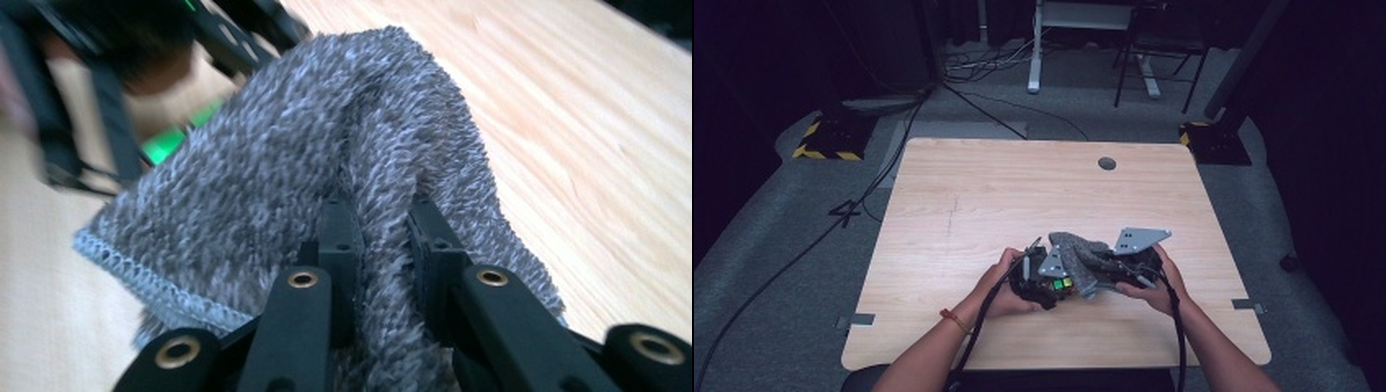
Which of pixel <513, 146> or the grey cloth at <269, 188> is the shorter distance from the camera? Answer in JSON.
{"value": "grey cloth at <269, 188>"}
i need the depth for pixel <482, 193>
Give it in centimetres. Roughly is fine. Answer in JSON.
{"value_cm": 12}
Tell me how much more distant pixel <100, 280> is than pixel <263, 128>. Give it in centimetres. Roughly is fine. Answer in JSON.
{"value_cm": 9}
